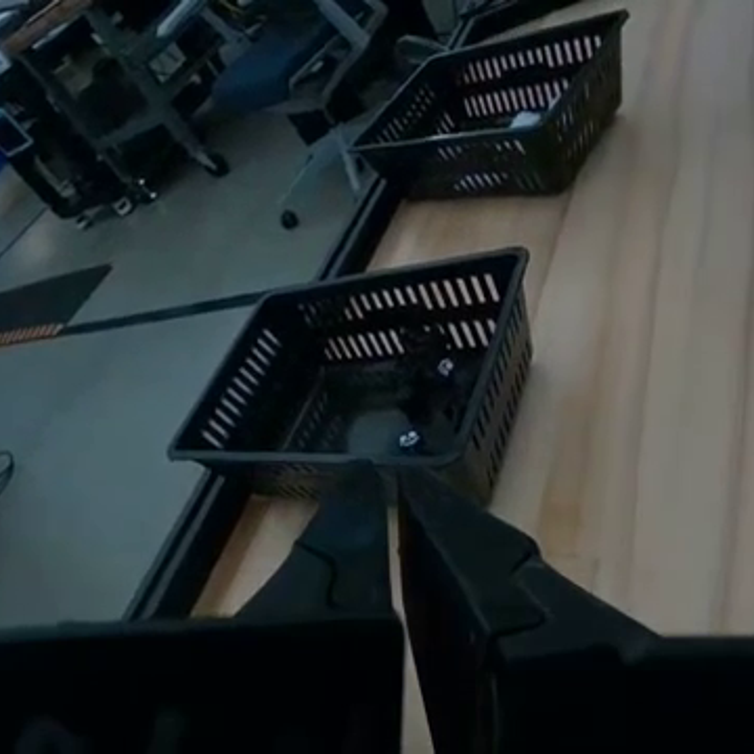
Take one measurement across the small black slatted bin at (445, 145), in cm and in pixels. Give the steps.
Actual span ~ 16.4 cm
Edges: (362, 156), (621, 93)
Span in the image = sqrt((621 - 362)**2 + (156 - 93)**2) = 267 px
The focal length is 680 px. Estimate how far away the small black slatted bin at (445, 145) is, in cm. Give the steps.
Distance = focal length * actual span / span in the image = 680 * 16.4 / 267 = 41.8 cm
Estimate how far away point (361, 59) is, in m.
2.206
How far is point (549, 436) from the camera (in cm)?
28.1
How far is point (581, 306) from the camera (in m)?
0.322
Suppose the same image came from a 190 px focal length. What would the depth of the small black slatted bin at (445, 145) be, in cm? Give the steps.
Distance = focal length * actual span / span in the image = 190 * 16.4 / 267 = 11.7 cm
